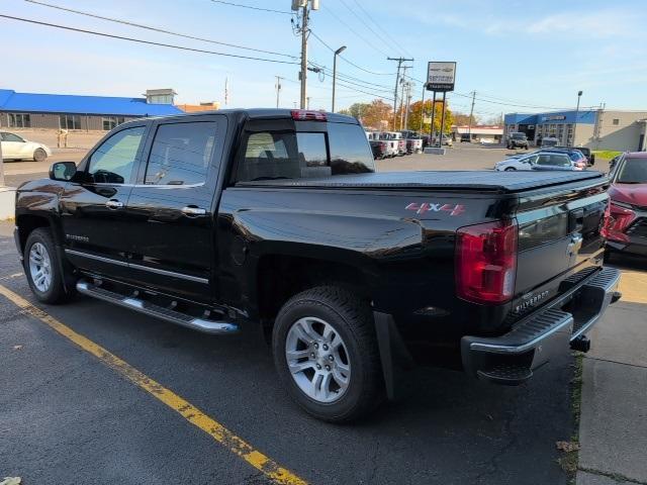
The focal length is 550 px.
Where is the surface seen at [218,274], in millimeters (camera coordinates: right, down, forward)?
(-744, 227, 3941)

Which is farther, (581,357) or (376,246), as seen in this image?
(581,357)

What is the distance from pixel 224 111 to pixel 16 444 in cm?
253

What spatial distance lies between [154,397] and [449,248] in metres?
2.32

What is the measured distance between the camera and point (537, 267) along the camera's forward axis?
9.96 ft

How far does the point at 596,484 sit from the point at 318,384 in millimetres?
1604

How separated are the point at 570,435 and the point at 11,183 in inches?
824

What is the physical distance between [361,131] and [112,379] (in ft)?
10.3

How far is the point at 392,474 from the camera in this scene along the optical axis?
9.61 feet

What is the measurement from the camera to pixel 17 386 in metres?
3.97

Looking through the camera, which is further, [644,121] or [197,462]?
[644,121]

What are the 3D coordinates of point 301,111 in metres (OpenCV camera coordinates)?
(-0.18, -1.06, 4.50)

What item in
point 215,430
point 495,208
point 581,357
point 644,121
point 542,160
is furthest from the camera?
point 644,121

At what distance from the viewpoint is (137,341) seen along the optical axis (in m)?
4.90

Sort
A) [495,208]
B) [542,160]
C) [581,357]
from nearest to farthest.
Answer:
[495,208]
[581,357]
[542,160]

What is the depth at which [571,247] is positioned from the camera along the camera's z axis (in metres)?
3.44

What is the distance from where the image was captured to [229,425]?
135 inches

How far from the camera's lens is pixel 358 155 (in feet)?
17.4

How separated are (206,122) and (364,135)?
181 centimetres

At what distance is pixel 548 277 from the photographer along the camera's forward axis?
126 inches

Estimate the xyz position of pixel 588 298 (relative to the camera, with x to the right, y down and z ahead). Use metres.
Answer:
(1.77, 0.37, 3.70)

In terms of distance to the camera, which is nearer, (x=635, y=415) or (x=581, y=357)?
(x=635, y=415)

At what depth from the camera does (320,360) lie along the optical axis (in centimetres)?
345
